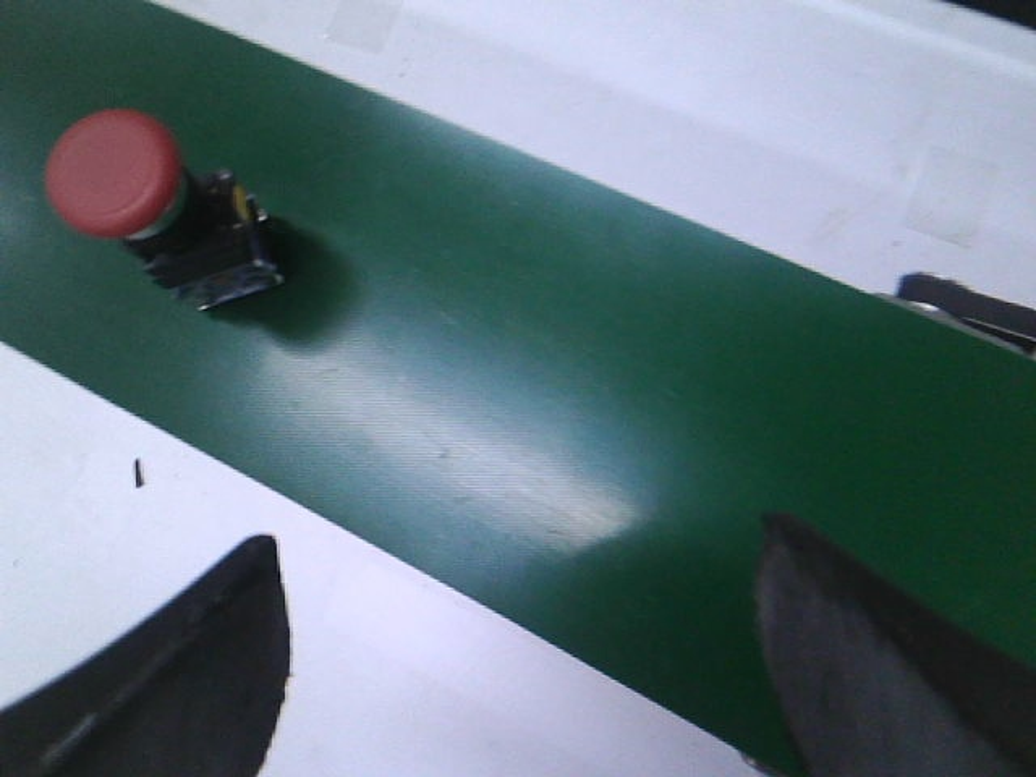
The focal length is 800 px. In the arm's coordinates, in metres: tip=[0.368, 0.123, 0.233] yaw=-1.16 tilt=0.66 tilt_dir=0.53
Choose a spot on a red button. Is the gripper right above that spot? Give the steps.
Red button: pixel (114, 165)
Where the gripper would land: (573, 601)
Gap right in the picture ≈ -0.105 m
Gap up in the picture ≈ 0.105 m
Picture right, in the arm's axes = (cos(yaw), sin(yaw)) = (cos(-1.16), sin(-1.16)) = (0.399, -0.917)
Picture up, in the arm's axes = (-sin(yaw), cos(yaw)) = (0.917, 0.399)
Move = gap right × picture right + gap up × picture up = -0.105 × (0.399, -0.917) + 0.105 × (0.917, 0.399) = (0.054, 0.138) m
Target = tip + move = (0.368, 0.123) + (0.054, 0.138) = (0.422, 0.261) m
Length of the move = √(0.054² + 0.138²) = 0.148 m
Lined up (within 0.02 m)? 0.148 ≥ 0.02, so no
